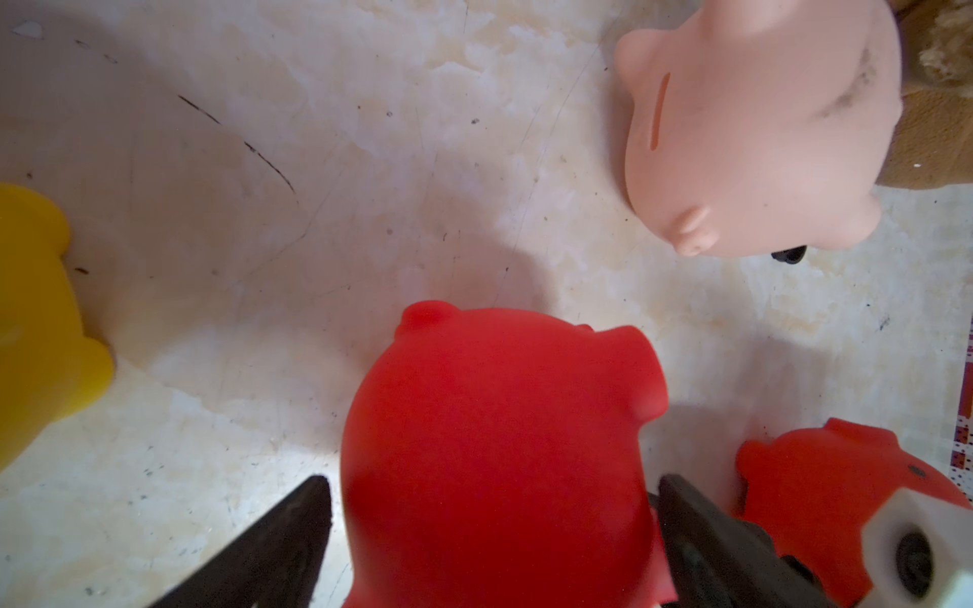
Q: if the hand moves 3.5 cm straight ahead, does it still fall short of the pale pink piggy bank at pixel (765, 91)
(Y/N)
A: Y.
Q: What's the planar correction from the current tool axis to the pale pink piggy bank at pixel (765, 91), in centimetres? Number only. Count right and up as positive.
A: [+10.0, +9.6]
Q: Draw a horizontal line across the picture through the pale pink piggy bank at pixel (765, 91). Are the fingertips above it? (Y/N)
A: N.
